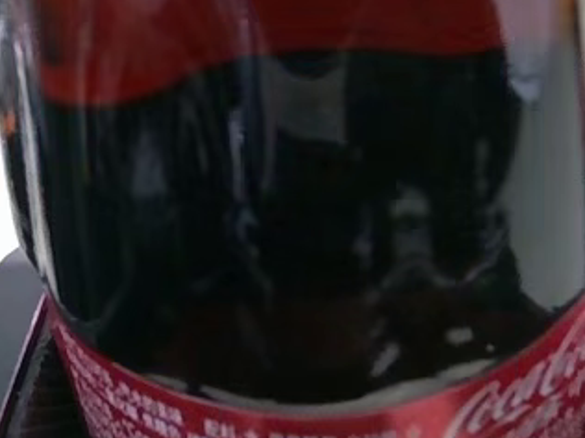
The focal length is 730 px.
Prompt: Work out how far the surface at (178, 396) is from the camera's viewpoint. [metres]
Response: Estimated at 0.055 meters.

Prompt: From the camera, how far is the surface at (26, 376), in metres?
Response: 0.062 meters.

Prompt: How far is the surface at (99, 348) from me, looking through this camera, in metres?
Response: 0.057 meters from the camera.

Prompt: How far off is the surface at (99, 348) from the surface at (26, 376), in metres?
Response: I get 0.011 meters.

Prompt: How far back from the lens is the surface at (124, 435), in metres?
Response: Roughly 0.060 meters.

Prompt: What's the depth of the surface at (565, 368) in this frame, in metres?
Response: Its depth is about 0.061 meters.

